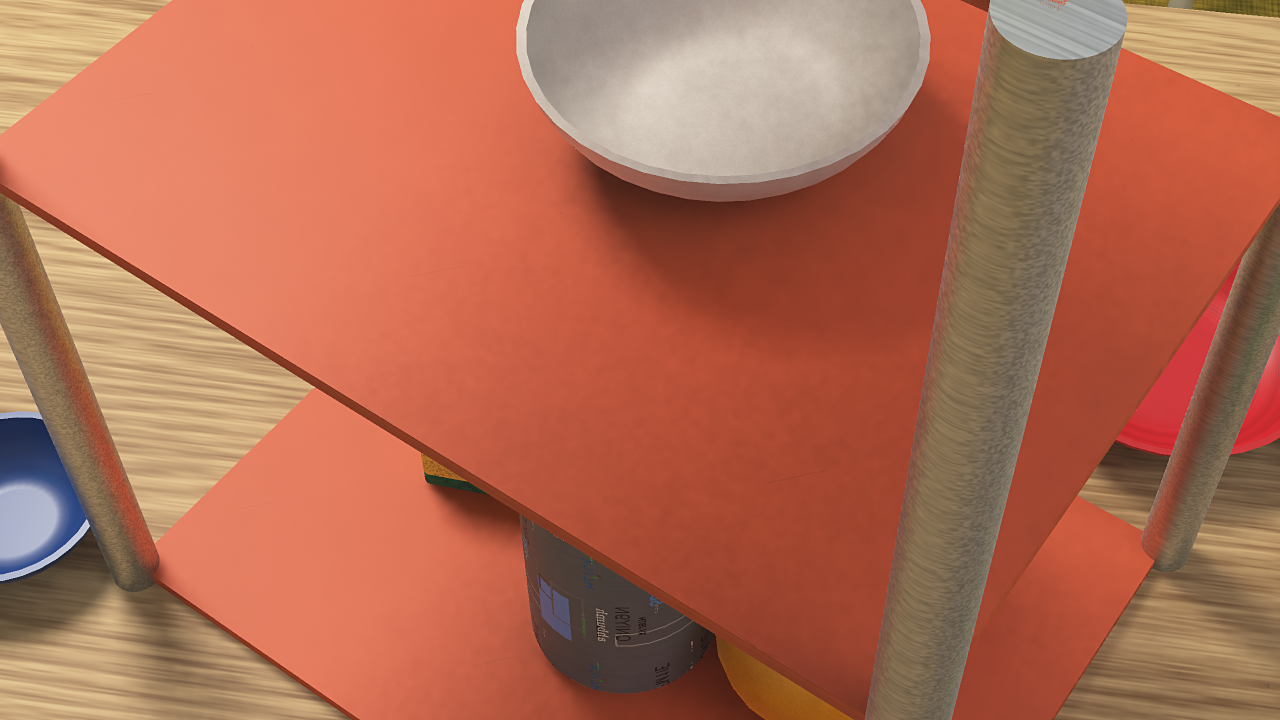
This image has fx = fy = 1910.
**Give me the depth of the point at x=991, y=718. No need to be exact.**
Approximately 726 mm.

**From the camera's point of view, which is nearer: the point at x=1090, y=143 or the point at x=755, y=401?**
The point at x=1090, y=143.

**Depth ordering question: the bowl @ x=723, y=86 in front of the point at x=108, y=387 relative to the camera? Yes or no?**
Yes.

